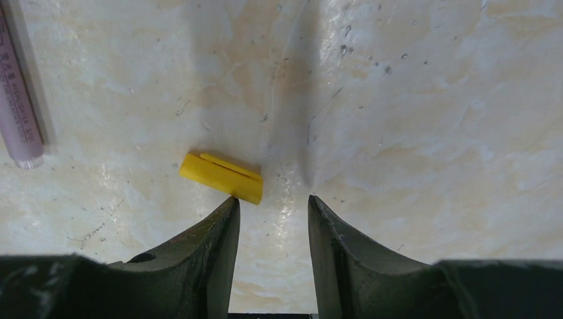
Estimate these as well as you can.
the pink pen side relative to gripper (left/right): left
the pink pen camera depth: 11.1 centimetres
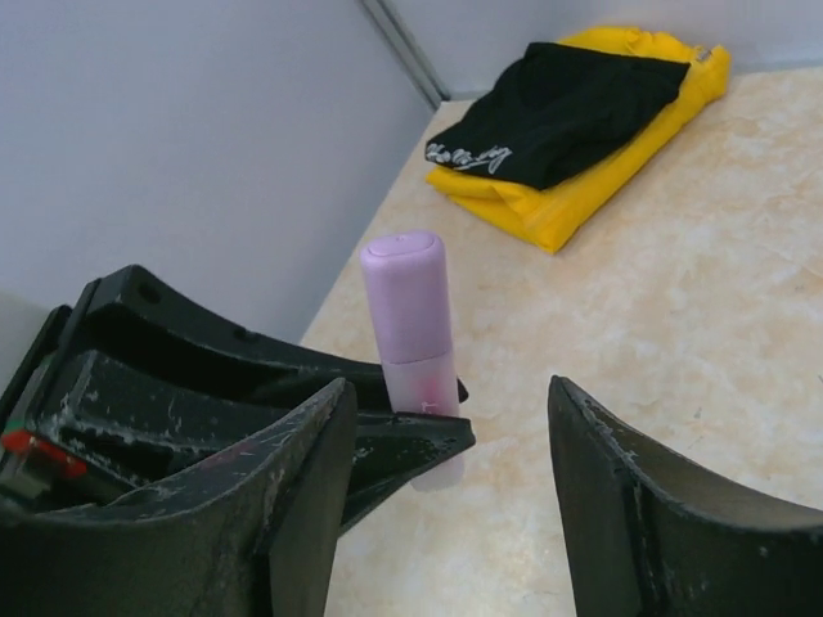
the lilac cap side relative to gripper (left/right): left
the lilac cap camera depth: 15.4 centimetres
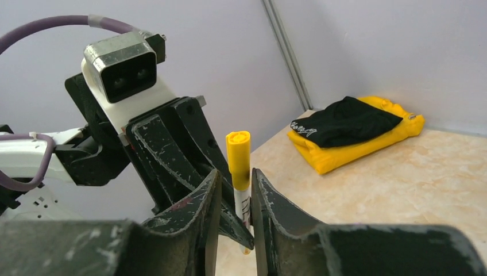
the yellow cap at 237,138 camera depth: 12.8 centimetres
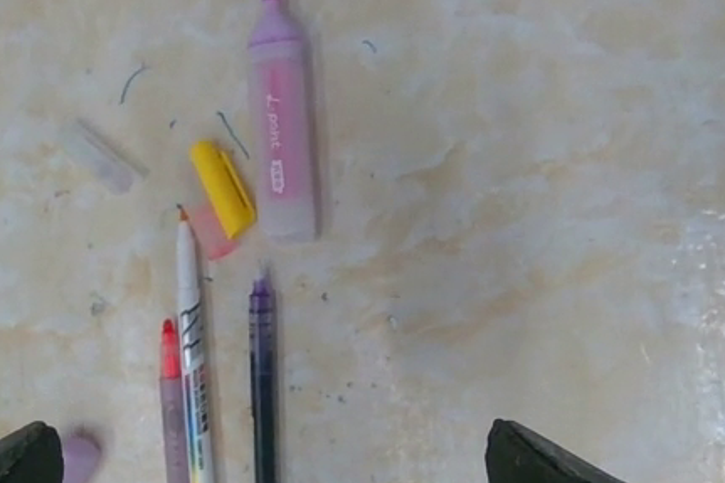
the pink pen at 275,42 camera depth: 28.4 centimetres
